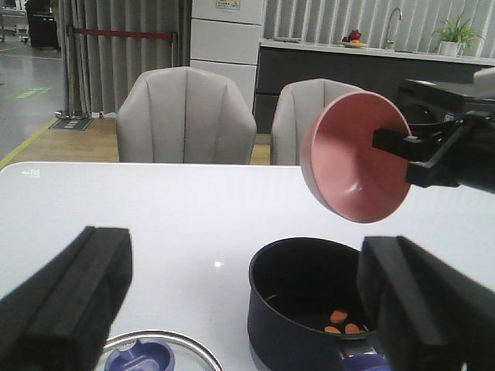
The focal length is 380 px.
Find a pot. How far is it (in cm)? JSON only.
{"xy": [302, 277], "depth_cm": 52.0}
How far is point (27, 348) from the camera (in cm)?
6.9
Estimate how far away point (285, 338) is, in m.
0.376
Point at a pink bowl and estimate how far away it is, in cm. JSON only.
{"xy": [354, 178], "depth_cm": 43.2}
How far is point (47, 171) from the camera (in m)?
0.835
